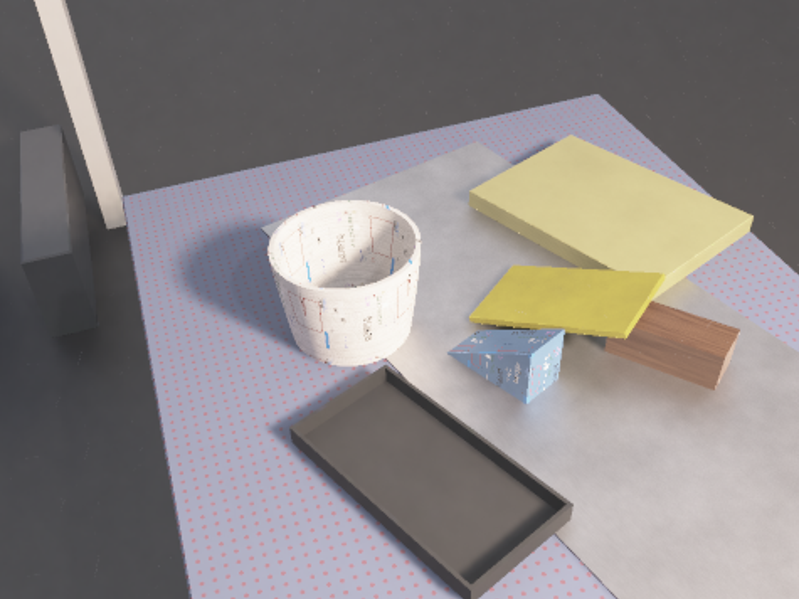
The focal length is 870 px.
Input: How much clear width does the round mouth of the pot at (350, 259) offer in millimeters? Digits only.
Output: 127
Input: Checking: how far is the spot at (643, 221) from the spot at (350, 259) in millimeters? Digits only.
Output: 301
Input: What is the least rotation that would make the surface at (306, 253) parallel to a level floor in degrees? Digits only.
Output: 84
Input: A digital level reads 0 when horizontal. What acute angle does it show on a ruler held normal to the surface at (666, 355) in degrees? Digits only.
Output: 0
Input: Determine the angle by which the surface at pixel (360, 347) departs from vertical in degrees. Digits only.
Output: 8
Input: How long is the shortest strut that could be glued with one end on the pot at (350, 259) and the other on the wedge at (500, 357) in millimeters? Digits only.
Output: 41
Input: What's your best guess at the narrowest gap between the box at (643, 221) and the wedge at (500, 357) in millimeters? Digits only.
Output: 133
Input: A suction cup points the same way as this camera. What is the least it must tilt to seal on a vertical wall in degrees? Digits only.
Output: 40
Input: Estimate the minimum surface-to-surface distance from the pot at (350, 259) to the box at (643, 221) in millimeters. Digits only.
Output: 158
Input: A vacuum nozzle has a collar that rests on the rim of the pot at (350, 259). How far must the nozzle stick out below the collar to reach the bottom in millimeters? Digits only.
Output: 93
